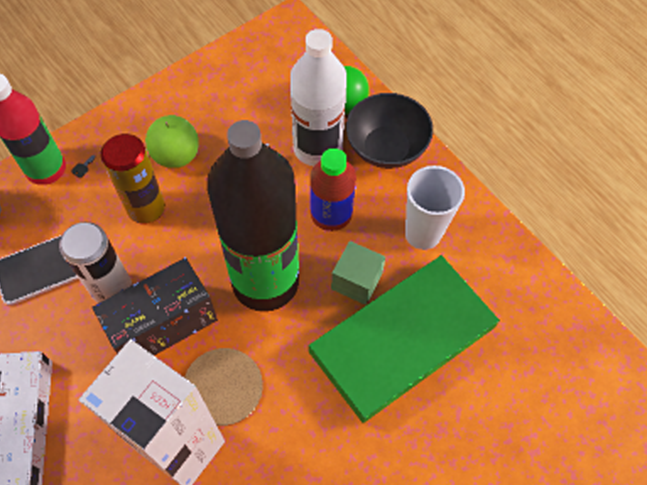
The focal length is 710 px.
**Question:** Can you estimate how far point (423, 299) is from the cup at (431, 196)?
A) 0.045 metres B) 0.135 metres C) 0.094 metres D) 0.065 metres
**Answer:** B

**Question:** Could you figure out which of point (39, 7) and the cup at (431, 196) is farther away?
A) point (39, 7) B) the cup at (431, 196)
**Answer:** A

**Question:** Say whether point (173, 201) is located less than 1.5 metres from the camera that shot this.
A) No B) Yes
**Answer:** B

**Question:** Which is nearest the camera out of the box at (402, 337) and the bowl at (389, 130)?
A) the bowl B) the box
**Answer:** B

